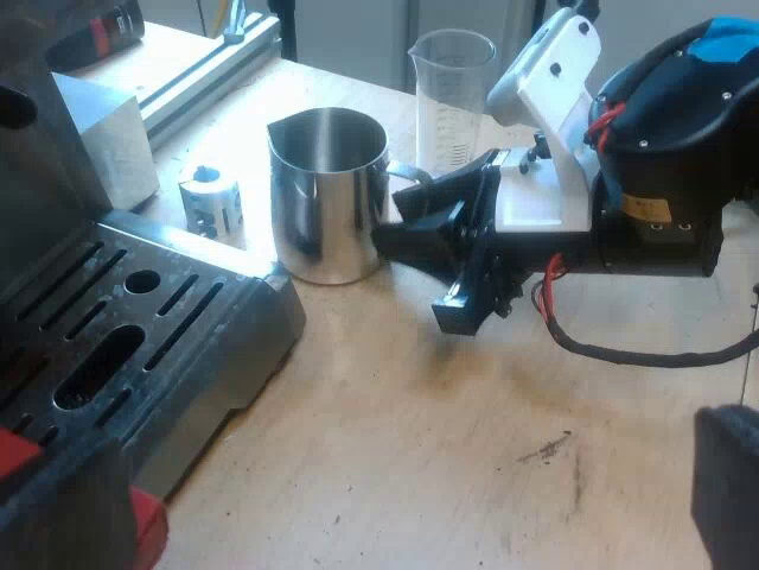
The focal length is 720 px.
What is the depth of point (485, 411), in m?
0.411
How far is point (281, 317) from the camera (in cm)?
40.3
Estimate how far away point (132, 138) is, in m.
0.496
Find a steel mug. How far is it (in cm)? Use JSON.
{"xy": [333, 207], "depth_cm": 42.9}
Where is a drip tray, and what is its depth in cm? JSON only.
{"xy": [138, 341], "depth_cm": 37.3}
